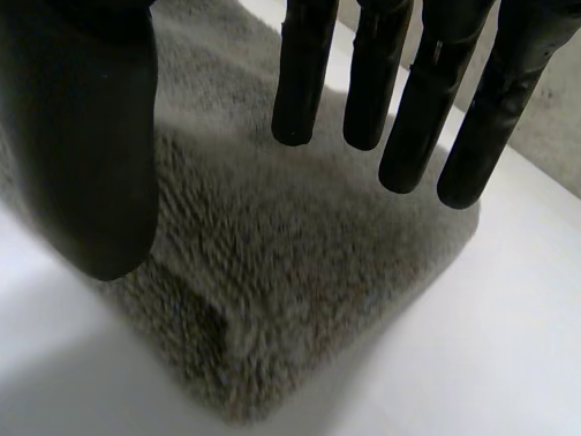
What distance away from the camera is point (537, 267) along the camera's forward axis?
0.341 m

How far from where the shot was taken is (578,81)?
54.5 cm

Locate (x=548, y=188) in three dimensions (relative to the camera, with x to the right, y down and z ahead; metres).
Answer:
(0.311, -0.035, 0.536)

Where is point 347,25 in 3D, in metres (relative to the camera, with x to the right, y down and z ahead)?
(0.086, -0.288, 0.691)

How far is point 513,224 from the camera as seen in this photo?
38.3 cm

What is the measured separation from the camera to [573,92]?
55.1 cm

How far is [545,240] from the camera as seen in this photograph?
1.289 ft

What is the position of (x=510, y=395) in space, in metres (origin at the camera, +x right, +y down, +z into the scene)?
(0.115, 0.092, 0.228)

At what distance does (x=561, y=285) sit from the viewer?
33.6 centimetres

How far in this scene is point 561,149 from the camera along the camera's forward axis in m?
0.571

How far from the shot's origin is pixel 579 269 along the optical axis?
37.8cm

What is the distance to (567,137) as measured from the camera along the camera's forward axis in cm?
56.4
